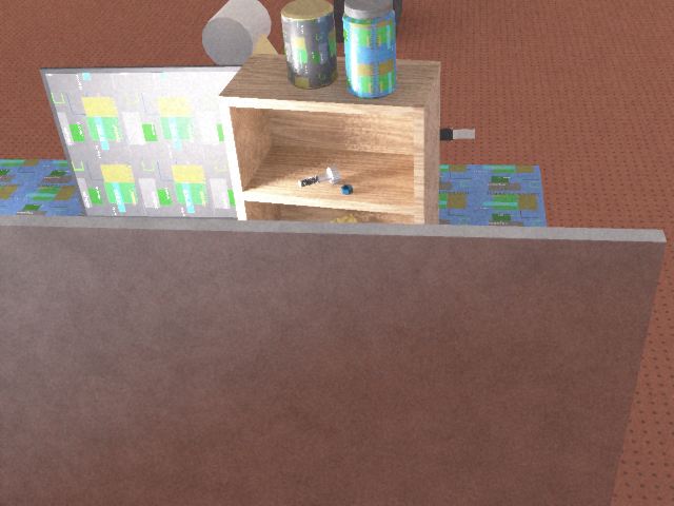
distance camera the spot at (225,450)
Answer in a sentence. The camera is 1042 millimetres from the spot at (225,450).
Find the distance between the jar seen at (370,47) and the spot at (254,295). Tell me briefly. 411 millimetres or so.
which of the spot at (59,122) and the jar seen at (370,47) does the camera see from farther away
Tell me briefly. Probably the spot at (59,122).
Give me the depth of the can seen at (310,43). Tell me briefly. 1142 millimetres.
hey which is further back, the spot at (139,71) or the spot at (254,295)
Answer in a sentence. The spot at (139,71) is further.
Which one is closer up, the spot at (213,276) or the spot at (427,213)? Answer in a sentence. The spot at (213,276) is closer.
How much distance lies between the bolt seen at (330,176) and the can seen at (310,43), point to point? Tell me briefly. Straight line: 217 millimetres.
